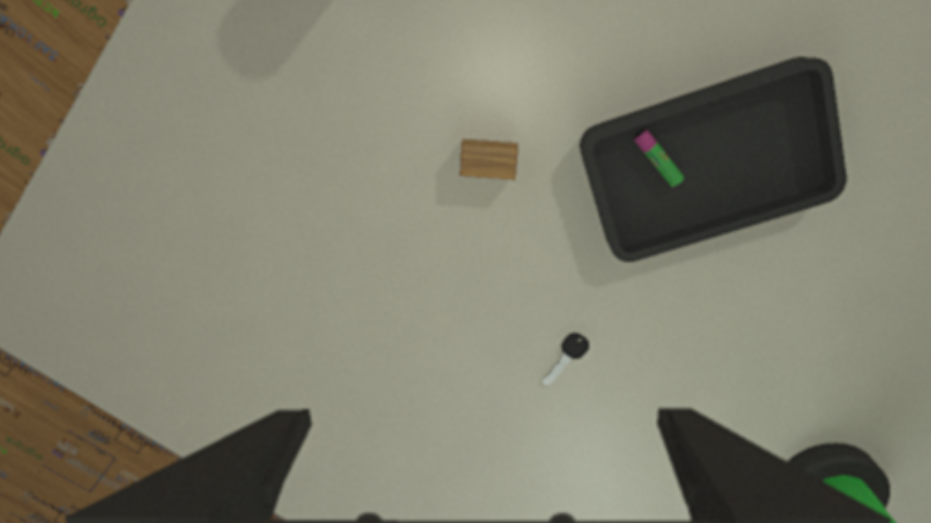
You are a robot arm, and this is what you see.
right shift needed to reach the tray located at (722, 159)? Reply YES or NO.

YES.

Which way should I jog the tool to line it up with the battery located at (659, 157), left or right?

right

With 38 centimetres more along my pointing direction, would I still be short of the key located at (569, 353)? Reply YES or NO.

NO.

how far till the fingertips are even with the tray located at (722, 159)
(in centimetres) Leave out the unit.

26.7

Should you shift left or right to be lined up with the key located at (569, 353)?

right

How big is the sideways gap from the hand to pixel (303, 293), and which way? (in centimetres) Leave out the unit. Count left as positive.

15.1

